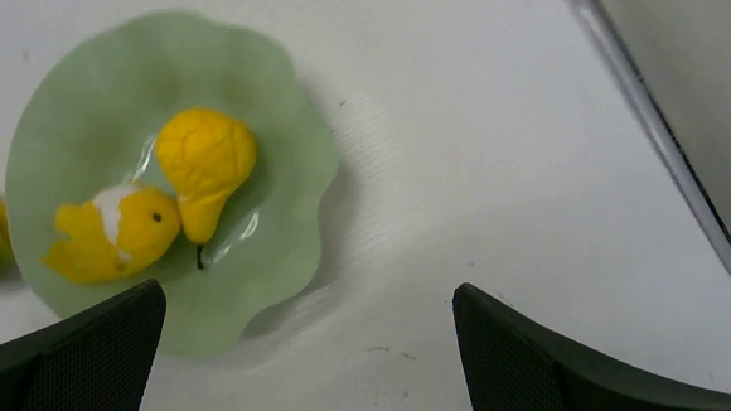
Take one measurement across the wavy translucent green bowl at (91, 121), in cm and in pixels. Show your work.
Physical size: about 20.0 cm
Edge pixels: (15, 135), (317, 222)
Size in pixels = sqrt((317 - 15)^2 + (222 - 135)^2) = 314 px
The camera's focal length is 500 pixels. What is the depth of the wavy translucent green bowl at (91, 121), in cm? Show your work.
Depth = focal length * physical size / size in pixels = 500 * 20.0 / 314 = 31.8 cm
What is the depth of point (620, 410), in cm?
6.5
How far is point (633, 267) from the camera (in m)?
0.320
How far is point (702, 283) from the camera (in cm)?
31.5
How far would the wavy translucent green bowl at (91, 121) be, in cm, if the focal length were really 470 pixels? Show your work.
Depth = focal length * physical size / size in pixels = 470 * 20.0 / 314 = 29.9 cm
